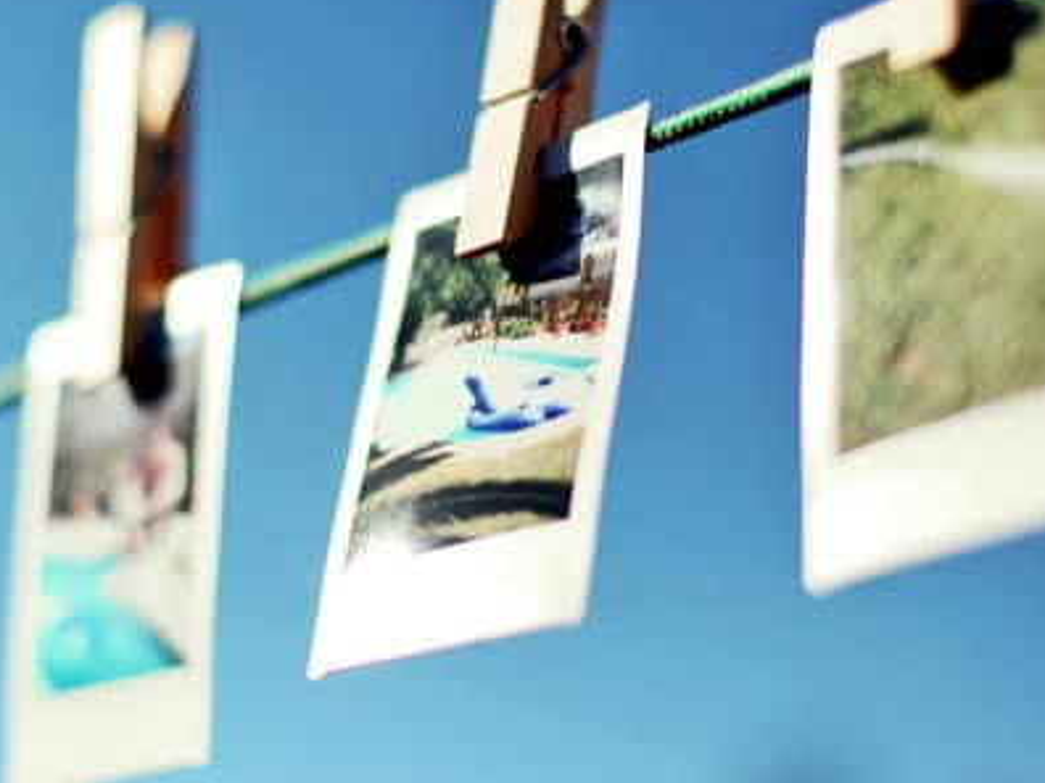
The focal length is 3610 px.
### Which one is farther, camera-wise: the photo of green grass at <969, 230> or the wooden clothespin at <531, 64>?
wooden clothespin

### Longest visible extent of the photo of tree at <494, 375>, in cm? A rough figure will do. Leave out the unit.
7

